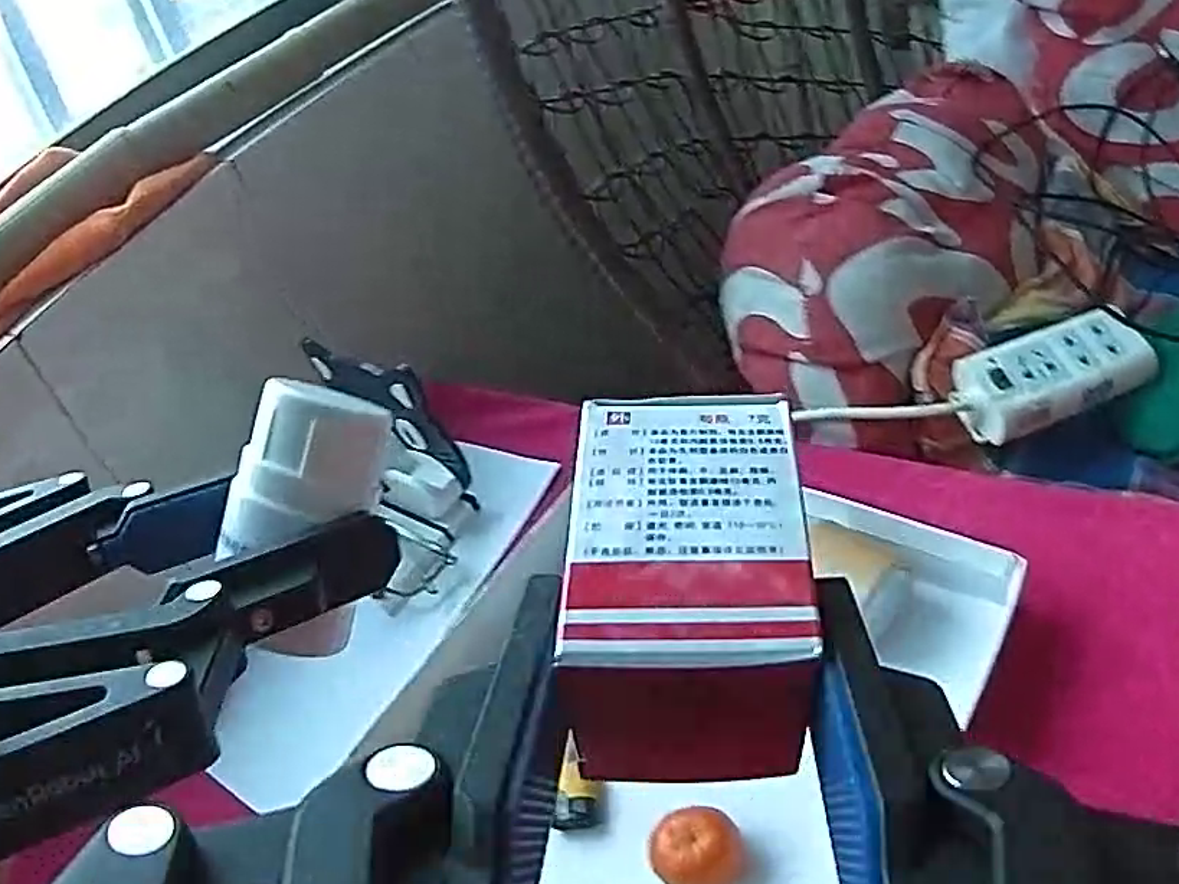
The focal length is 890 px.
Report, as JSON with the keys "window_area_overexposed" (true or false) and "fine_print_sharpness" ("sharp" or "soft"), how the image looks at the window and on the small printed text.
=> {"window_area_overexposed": true, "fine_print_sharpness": "soft"}
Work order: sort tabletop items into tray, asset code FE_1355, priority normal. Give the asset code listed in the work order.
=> FE_1355
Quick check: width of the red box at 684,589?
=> around 3.0 cm
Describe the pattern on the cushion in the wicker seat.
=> It has large white curving shapes on a red background.
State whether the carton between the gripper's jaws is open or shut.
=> Shut
